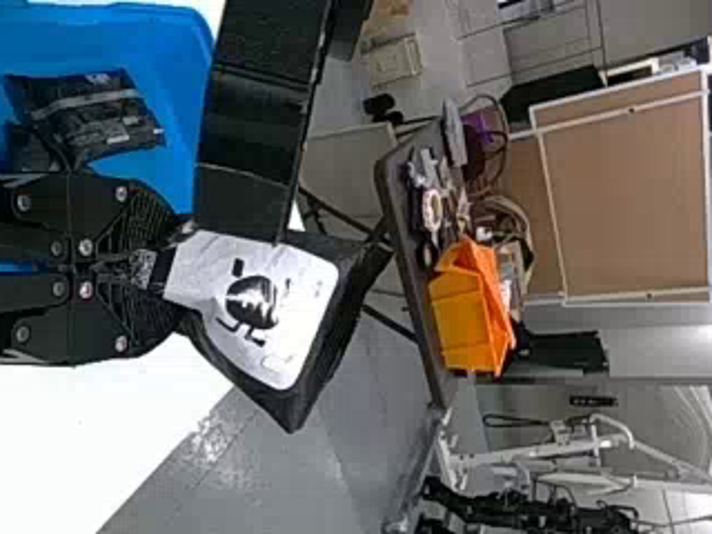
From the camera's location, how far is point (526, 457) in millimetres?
3235

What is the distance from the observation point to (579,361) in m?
4.43

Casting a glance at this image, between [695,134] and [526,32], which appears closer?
[695,134]

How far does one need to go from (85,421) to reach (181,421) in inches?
4.54

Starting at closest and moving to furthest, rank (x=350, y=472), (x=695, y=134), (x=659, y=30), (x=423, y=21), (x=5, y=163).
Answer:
(x=5, y=163) < (x=350, y=472) < (x=695, y=134) < (x=423, y=21) < (x=659, y=30)

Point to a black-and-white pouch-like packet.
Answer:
[256,305]

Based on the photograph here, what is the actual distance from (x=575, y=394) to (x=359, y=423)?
283.8 cm

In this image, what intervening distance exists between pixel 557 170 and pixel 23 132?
3.19 m

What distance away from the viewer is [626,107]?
2889 millimetres

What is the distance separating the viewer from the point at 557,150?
10.136ft

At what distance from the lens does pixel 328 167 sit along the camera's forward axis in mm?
2117

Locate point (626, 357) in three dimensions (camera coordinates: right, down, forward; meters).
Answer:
(2.351, 0.787, 4.309)

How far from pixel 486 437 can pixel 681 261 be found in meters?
2.26

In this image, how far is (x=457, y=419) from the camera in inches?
148.99

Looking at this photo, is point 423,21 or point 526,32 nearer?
point 423,21

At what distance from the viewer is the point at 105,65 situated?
0.48 m

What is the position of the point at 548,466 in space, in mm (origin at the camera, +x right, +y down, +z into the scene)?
(1536, 1598, 3932)

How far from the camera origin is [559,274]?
3376 millimetres
